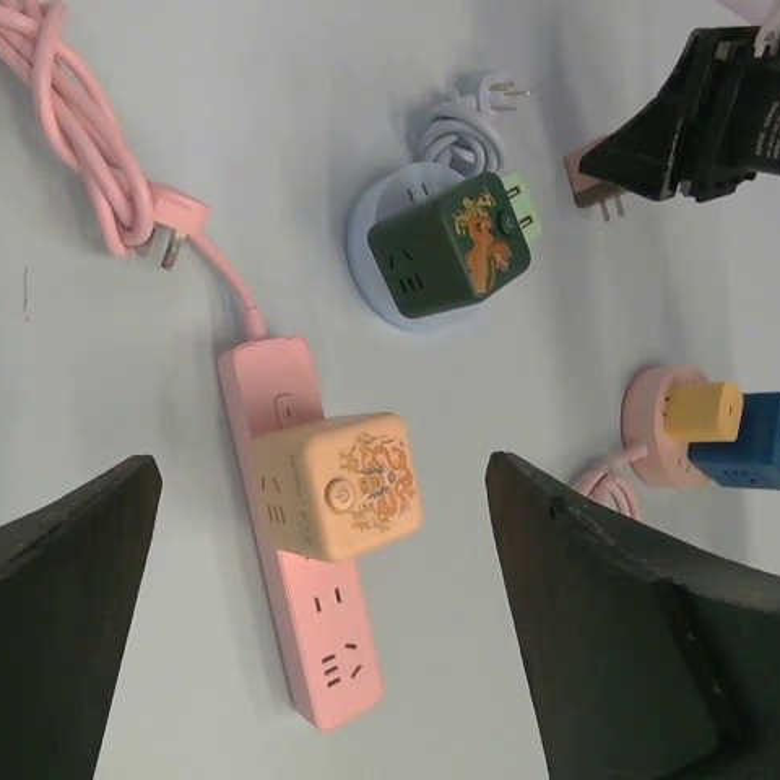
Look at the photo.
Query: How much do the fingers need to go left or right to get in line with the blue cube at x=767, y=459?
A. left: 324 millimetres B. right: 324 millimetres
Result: B
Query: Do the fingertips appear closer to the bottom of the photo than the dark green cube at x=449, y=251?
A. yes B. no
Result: A
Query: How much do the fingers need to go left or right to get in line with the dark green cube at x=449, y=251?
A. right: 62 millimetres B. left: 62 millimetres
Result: A
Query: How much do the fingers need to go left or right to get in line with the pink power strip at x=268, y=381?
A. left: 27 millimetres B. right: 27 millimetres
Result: A
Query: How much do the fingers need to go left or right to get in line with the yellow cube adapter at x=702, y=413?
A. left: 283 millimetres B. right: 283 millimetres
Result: B
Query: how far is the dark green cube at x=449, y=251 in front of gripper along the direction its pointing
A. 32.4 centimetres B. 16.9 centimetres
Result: B
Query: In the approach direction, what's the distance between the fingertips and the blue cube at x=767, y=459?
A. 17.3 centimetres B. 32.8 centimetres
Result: A
